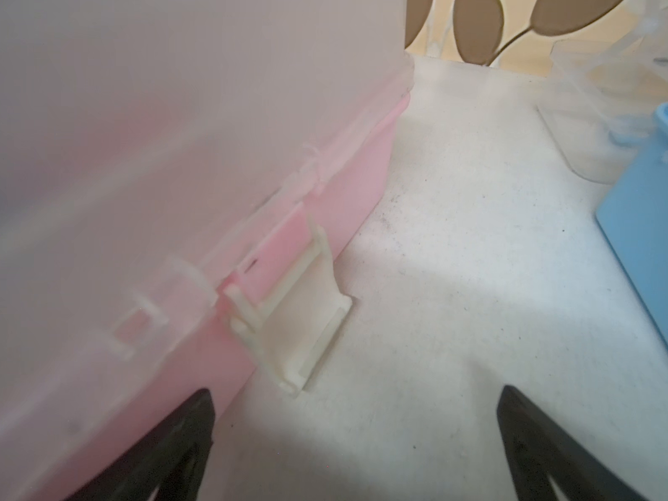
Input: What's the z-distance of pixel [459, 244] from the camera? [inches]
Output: about 7.3 in
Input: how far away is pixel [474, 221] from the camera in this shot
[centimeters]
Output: about 19.9 cm
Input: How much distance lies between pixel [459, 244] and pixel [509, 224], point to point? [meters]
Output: about 0.046 m
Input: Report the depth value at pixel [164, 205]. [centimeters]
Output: about 6.9 cm
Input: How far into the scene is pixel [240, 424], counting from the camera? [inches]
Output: about 4.8 in
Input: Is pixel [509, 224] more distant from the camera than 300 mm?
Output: no
